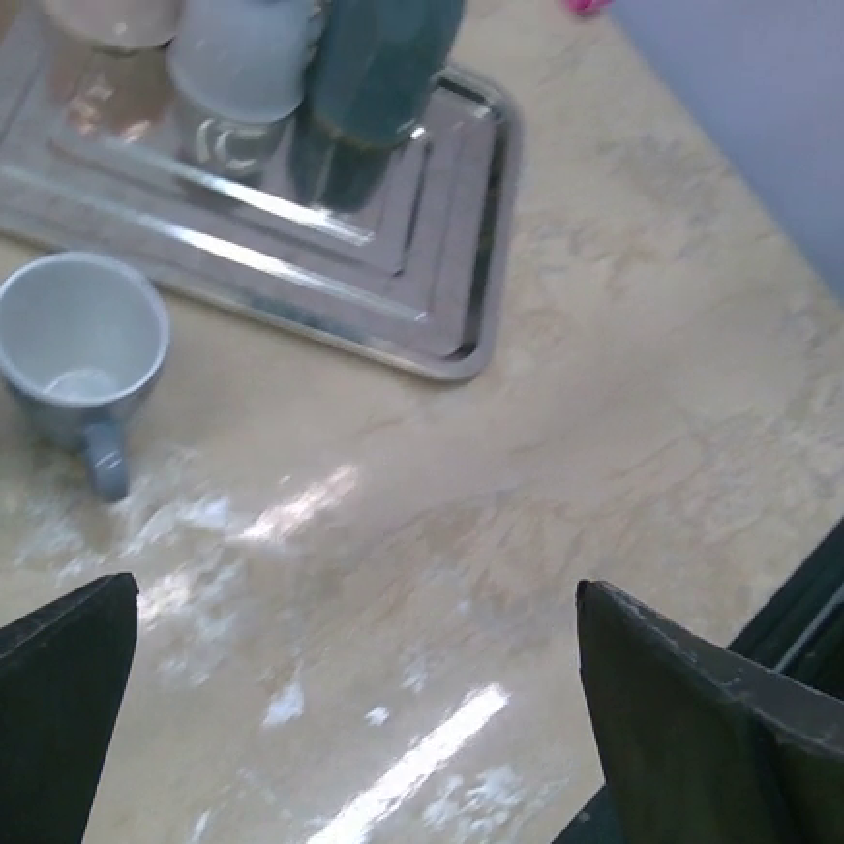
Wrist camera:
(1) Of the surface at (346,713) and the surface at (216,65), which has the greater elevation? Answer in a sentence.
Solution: Of the surface at (346,713) and the surface at (216,65), the surface at (216,65) is higher.
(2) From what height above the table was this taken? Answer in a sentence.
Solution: The camera is 37.8 centimetres above the table.
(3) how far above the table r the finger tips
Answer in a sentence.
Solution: The tool tip's height over the table is 23.7 centimetres.
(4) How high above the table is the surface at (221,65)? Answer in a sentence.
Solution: Measured up from the table, the surface at (221,65) is at 3.6 centimetres.
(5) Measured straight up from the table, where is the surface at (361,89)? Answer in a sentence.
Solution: Relative to the table, the height of the surface at (361,89) is 4.3 centimetres.
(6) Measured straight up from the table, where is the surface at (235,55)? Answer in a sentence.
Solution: The surface at (235,55) is 4.5 centimetres above the table.
